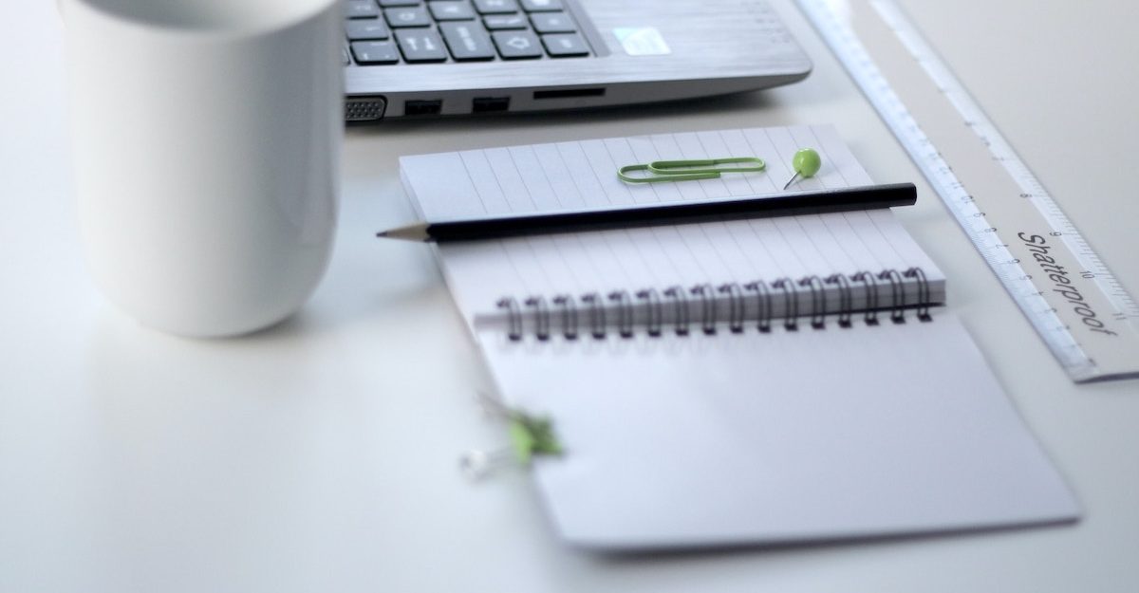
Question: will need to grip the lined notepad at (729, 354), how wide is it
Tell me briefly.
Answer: Around 13.7 centimeters, I'd say.

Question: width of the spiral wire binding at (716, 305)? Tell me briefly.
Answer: Just about 1.3 centimeters.

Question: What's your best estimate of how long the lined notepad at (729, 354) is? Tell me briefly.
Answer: Around 22.2 centimeters, longest side.

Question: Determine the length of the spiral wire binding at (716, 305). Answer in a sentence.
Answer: It measures roughly 12.9 centimeters.

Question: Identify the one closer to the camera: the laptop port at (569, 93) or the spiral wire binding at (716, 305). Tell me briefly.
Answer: Looks like the spiral wire binding.

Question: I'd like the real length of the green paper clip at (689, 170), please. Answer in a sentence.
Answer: I'd guess 5.0 centimeters.

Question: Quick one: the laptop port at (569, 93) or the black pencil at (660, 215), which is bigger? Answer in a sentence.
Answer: The black pencil is bigger.

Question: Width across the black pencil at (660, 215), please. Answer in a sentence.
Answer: I'd estimate 0.6 centimeters.

